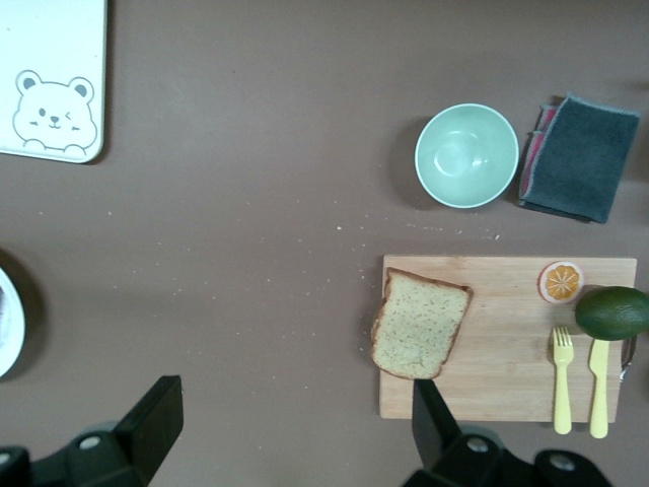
Must the end effector translate rightward to align with the green bowl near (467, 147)? Yes or no? Yes
How far should I advance the hand so its fingertips are level with the bread? 34.1 centimetres
What is the up/down distance the TCP must travel in the tool frame to align with the green bowl? Up: 14.3 centimetres
From the jaws, how far left or right is the bread? Right: 13.3 centimetres
